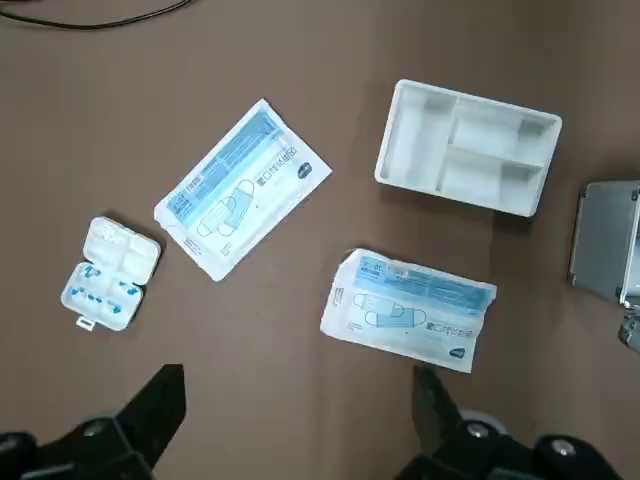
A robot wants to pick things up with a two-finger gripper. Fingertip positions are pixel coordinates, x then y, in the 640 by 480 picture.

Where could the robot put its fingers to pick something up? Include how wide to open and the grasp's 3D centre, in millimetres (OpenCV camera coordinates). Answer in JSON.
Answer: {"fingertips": [[470, 117], [477, 93]], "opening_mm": 34, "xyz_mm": [219, -201, 555]}

